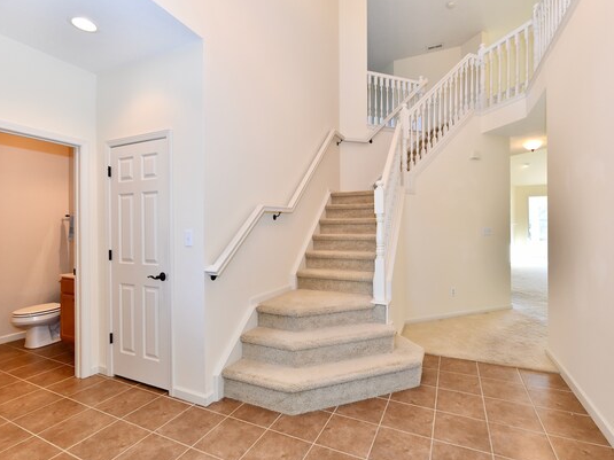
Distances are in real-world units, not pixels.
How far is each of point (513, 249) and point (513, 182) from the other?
2353 millimetres

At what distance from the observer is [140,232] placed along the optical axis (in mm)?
2656

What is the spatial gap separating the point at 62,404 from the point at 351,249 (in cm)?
290

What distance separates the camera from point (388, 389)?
7.88ft

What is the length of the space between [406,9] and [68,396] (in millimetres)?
7274

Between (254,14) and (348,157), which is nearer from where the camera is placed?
(254,14)

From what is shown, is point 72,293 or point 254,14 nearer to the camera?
point 254,14

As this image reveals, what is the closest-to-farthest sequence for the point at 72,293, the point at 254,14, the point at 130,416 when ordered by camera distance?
1. the point at 130,416
2. the point at 254,14
3. the point at 72,293

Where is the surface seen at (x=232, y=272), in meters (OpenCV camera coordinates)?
(-0.62, 0.36, 2.57)

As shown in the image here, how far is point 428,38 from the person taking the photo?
640 centimetres

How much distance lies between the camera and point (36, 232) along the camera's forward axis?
4.00 m

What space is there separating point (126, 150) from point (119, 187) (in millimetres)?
327

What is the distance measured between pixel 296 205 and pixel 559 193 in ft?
8.23

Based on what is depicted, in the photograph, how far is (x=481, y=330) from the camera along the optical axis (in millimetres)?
3734

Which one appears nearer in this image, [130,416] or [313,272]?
[130,416]

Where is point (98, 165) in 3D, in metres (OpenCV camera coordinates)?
(-1.90, -0.58, 2.89)

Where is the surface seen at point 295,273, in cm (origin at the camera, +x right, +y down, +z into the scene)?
(-12, 49, 342)

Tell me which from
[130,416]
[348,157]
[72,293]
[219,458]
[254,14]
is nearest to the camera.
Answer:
[219,458]

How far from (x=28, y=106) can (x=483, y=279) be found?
5.53 metres

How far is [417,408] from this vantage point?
2188 mm

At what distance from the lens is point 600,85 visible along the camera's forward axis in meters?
1.92

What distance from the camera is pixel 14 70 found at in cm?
243

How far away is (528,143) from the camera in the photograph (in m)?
4.87
